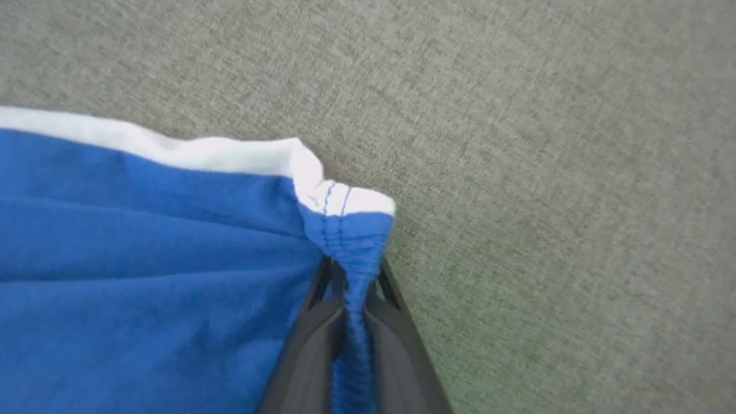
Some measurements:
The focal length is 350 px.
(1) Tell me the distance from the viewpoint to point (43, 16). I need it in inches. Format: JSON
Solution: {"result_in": 3.8}
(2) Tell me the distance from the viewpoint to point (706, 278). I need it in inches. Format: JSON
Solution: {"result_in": 4.7}
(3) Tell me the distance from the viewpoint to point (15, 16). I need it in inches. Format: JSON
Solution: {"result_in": 3.8}
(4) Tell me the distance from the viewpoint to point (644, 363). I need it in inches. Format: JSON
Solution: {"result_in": 4.5}
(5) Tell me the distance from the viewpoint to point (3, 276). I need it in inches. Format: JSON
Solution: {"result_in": 3.1}
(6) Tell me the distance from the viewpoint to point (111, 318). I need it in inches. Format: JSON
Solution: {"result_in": 3.2}
